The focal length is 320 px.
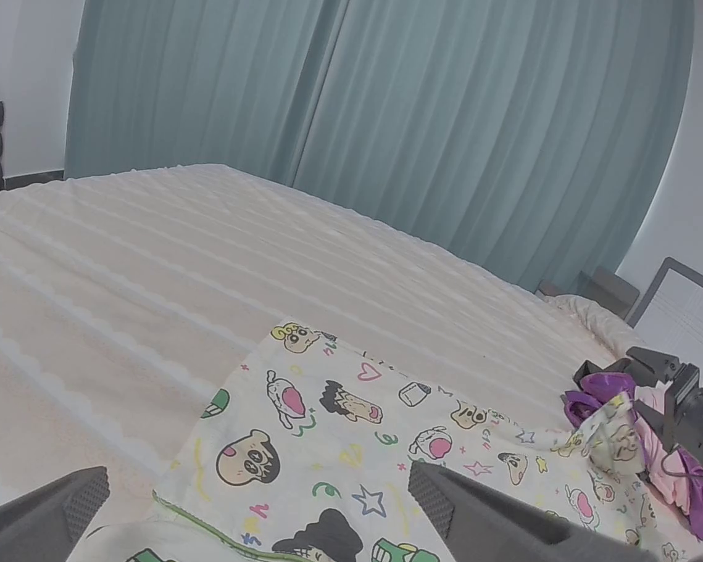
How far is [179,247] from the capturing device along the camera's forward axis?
42.5cm

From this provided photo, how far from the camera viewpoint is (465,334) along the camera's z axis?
1.856 ft

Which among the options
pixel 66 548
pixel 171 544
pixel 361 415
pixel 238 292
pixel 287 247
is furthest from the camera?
pixel 287 247

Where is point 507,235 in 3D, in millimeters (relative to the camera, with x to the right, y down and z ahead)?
(754, -222, 1536)

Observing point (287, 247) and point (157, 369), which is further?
point (287, 247)

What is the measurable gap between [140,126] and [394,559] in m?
2.046

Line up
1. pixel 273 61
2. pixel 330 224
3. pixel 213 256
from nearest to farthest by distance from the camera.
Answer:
1. pixel 213 256
2. pixel 330 224
3. pixel 273 61

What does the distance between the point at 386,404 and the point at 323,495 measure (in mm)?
131

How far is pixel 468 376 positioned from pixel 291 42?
1554 millimetres

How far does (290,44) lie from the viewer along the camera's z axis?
51.27 inches

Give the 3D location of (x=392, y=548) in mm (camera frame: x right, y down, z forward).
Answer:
(37, 166, 167)

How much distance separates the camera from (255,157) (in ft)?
4.892

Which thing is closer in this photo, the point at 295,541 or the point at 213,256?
the point at 295,541

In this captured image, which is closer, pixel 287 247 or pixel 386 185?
pixel 287 247

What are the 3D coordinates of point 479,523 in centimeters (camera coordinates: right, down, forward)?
(3.3, 5.4, 6.3)

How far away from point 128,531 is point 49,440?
0.080m

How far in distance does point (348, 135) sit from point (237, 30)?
0.755 m

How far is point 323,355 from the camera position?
12.53 inches

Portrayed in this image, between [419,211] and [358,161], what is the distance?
362 millimetres

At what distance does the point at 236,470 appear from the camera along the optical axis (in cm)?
17.0

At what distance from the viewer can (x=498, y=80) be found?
1.310 meters

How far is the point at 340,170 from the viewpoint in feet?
4.912

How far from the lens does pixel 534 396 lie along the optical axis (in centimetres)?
46.8
